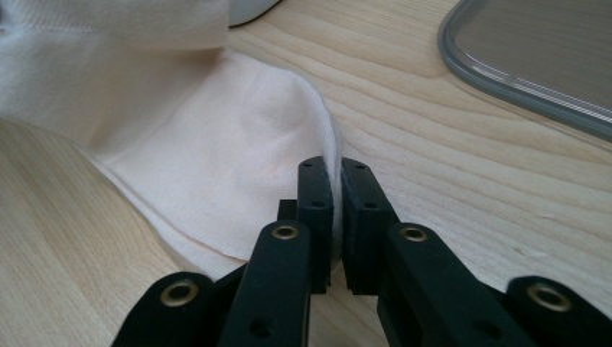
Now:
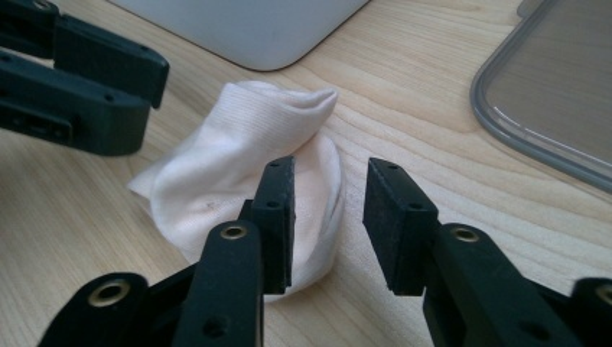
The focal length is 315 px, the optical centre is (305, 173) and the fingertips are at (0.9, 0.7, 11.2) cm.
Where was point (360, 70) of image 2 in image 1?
[325, 22]
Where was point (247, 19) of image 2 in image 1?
out of view
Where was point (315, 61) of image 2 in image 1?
[279, 15]
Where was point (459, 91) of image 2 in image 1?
[427, 37]
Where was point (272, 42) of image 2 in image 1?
out of view
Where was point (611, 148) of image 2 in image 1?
[583, 85]
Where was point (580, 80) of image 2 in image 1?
[555, 21]
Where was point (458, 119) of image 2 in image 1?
[425, 64]
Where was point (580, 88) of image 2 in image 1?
[555, 29]
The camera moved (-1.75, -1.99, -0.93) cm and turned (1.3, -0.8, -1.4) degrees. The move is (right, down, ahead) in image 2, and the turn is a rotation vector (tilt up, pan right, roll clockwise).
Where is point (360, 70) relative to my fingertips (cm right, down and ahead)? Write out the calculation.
In image 1: (325, 22)
Lens distortion: small
Corrected for the turn = (325, 22) rotated by (-1.3, 0.8, 1.4) degrees = (333, 31)
Shift in y = 31 - 70 = -39 px
Pixels from centre = 31 - 173 = -142 px
Depth = (focal length * move down - pixels from centre * move ahead) / shift = (315 * (-1.99) - (-142) * (-0.93)) / (-39) = (-626.85 - 132.06) / (-39) = -758.91 / (-39) = 19.5 cm
Right of the camera = (x - centre x) * depth / focal length = (360 - 305) * 19.5 / 315 = 3.4 cm
Down from the camera = (y - centre y) * depth / focal length = (70 - 173) * 19.5 / 315 = -6.4 cm
From the fingertips = (right, down, depth) - fingertips = (3.4, -6.4, 19.5) - (0.9, 0.7, 11.2) = (2.5, -7.1, 8.3) cm
Between the fingers? no
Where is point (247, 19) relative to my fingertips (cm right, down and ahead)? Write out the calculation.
In image 1: out of view, so can't triangulate
Depth: about 16.7 cm
Right of the camera = (x - centre x) * depth / focal length = (247 - 305) * 16.7 / 315 = -3.1 cm
Down from the camera = (y - centre y) * depth / focal length = (19 - 173) * 16.7 / 315 = -8.2 cm
From the fingertips = (right, down, depth) - fingertips = (-3.1, -8.2, 16.7) - (0.9, 0.7, 11.2) = (-4.0, -8.9, 5.5) cm
Between the fingers? no
